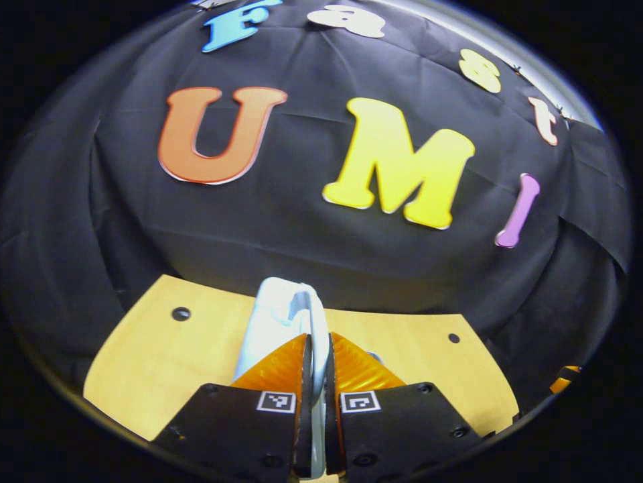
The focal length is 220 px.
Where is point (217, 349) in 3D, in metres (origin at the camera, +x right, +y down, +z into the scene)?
(-0.232, 0.272, 0.374)

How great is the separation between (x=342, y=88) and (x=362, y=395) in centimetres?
54.3

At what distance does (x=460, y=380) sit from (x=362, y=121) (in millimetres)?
805

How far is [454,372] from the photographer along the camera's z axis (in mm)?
409

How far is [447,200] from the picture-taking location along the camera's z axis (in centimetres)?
47.6

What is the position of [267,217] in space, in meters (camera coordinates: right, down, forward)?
(-0.122, -0.063, 0.468)

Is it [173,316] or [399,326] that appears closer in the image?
[173,316]

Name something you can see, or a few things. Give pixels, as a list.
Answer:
- lid (274, 315)

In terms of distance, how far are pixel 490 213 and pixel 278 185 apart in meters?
0.620

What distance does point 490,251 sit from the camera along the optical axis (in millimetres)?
555

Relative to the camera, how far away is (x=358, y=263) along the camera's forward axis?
0.534 m

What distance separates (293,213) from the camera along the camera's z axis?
1.537ft

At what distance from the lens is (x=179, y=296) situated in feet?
1.556

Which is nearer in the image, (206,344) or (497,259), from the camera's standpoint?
(206,344)

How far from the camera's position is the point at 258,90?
13.61 inches

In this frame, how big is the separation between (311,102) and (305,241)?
1.195 feet

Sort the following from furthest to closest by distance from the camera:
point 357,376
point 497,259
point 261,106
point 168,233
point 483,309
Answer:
point 483,309 > point 497,259 > point 168,233 > point 261,106 > point 357,376

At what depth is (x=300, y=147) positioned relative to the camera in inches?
16.18
